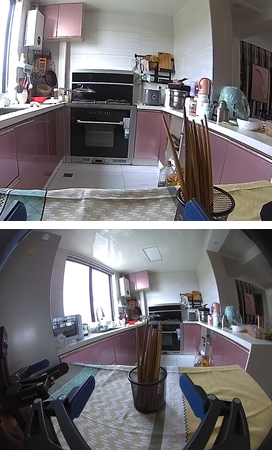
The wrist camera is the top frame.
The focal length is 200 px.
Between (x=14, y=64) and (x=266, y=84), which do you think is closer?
(x=14, y=64)

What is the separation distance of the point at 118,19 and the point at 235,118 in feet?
7.166

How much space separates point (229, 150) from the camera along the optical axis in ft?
3.362

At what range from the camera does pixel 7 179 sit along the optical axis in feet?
2.752

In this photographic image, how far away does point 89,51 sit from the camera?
281.4 centimetres

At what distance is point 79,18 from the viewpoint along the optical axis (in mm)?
2498

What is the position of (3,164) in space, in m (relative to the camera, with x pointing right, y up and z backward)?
(-0.664, -0.254, -0.804)

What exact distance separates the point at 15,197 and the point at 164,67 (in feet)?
9.308

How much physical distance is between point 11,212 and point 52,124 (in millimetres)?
1902

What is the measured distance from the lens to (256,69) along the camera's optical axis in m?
3.312

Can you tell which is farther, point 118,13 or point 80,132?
point 118,13

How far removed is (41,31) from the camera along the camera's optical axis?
92.26 inches

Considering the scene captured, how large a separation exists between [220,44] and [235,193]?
1770 mm

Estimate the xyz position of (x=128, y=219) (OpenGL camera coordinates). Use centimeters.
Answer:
(-0.9, -19.3, -31.6)

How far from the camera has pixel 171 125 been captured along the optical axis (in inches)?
87.67

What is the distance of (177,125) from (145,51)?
141.5cm

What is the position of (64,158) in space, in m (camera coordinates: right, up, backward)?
(-0.908, -0.598, -2.367)

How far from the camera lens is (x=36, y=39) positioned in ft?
7.267

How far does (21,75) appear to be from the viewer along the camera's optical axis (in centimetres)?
208.5

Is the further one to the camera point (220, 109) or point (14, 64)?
point (14, 64)

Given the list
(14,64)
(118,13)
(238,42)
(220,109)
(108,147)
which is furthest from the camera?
(238,42)

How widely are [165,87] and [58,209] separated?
9.207 feet

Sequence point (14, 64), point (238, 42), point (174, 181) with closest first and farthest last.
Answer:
point (174, 181), point (14, 64), point (238, 42)
